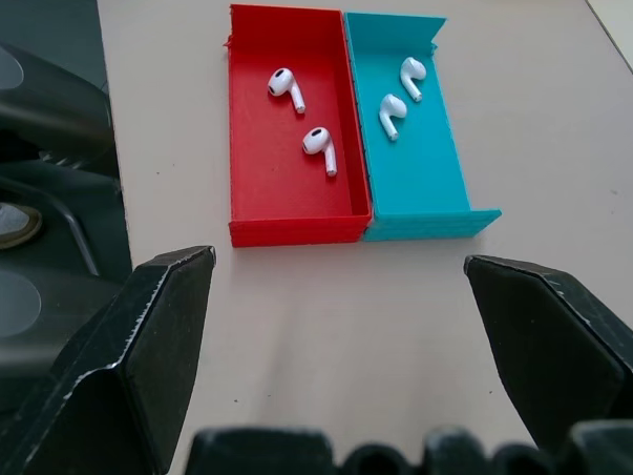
At what distance from the camera does point [321, 307] appear in cm? No need to be exact.
Answer: 22 centimetres.
At what distance from the camera does point [421, 79] appear in cm? No need to be exact.
Answer: 29 centimetres.
At what distance from the camera does point [396, 81] appear in cm? No need to be exact.
Answer: 29 centimetres.
At what distance from the camera does the flat two-part plastic tray located at [353, 223] appear in cm? No need to be exact.
Answer: 22 centimetres.
At what distance from the camera does point [522, 384] appear in cm? No need to be exact.
Answer: 8 centimetres.
At what distance from the camera does point [460, 188] appear in cm? No need to be exact.
Answer: 26 centimetres.
